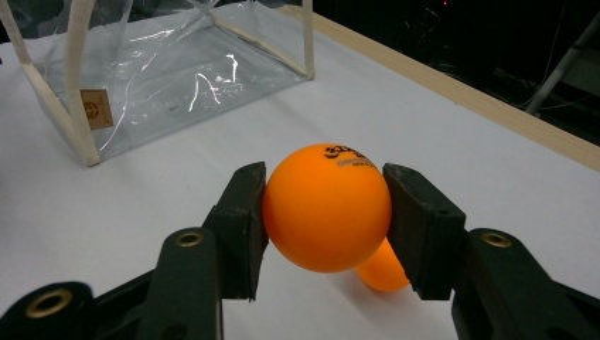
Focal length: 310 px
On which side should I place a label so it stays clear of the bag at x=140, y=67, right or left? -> right
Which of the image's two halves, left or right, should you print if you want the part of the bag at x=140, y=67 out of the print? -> right
